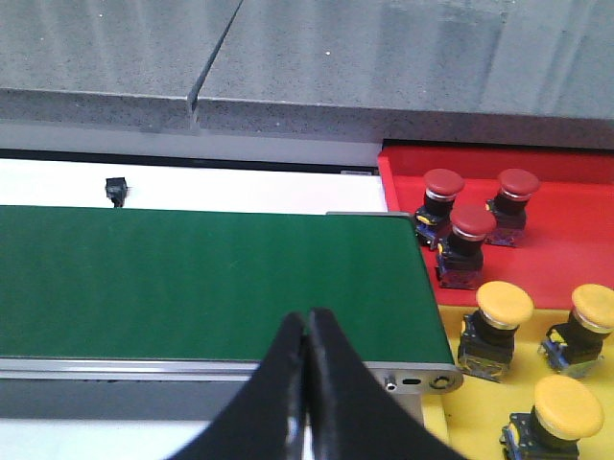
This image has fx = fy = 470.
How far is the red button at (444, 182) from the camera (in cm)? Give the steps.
True size ≈ 3.6 cm
Edges: (425, 182), (463, 182)
Apparent size = 463 - 425 = 38 px
Depth = focal length · true size / apparent size = 470 · 3.6 / 38 = 44.5 cm
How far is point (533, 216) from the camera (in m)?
0.535
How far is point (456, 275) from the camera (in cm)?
42.9
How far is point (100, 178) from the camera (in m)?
0.563
